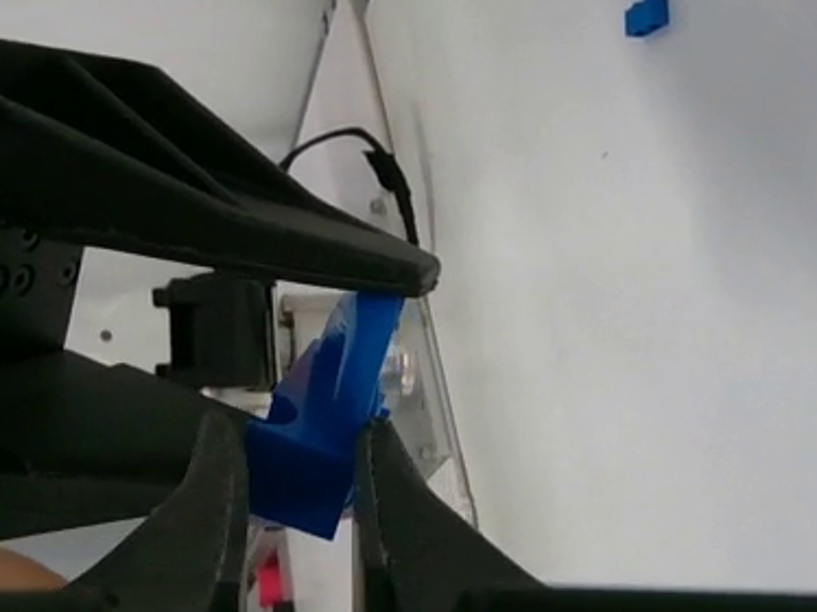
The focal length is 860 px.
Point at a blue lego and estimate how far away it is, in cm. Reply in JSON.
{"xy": [300, 451], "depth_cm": 13.1}
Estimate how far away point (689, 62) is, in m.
0.295
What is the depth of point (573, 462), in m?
0.375
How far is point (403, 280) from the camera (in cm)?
15.0
